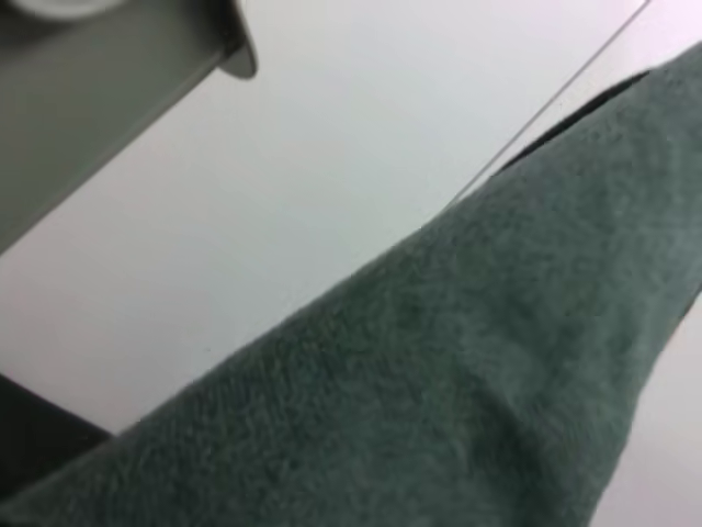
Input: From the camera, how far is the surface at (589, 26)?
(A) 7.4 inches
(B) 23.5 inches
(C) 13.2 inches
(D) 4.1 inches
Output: B
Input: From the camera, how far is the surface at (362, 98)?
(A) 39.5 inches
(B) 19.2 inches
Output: B
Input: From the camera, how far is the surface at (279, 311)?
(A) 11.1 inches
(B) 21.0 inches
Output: B
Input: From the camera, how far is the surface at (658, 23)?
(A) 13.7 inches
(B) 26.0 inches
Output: B
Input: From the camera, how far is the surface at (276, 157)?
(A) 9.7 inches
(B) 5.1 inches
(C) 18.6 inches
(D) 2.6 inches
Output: C
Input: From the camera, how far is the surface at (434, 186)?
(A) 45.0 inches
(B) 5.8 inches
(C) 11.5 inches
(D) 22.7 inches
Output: D
